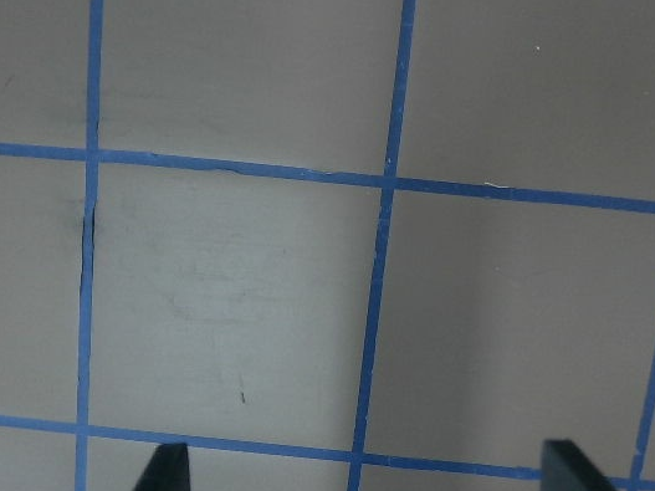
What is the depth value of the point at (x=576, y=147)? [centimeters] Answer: 45.9 cm.
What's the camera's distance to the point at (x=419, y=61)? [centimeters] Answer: 44.9 cm from the camera.
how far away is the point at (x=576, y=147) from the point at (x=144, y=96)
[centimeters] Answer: Estimated: 34.5 cm.
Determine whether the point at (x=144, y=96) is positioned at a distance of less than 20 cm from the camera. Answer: Nope.
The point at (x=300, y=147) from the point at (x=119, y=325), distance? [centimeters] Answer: approx 21.3 cm
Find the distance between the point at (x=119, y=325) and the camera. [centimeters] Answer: I'd say 48.4 cm.
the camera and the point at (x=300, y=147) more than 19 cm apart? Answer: Yep.
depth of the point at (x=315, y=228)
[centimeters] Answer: Estimated at 47.0 cm.
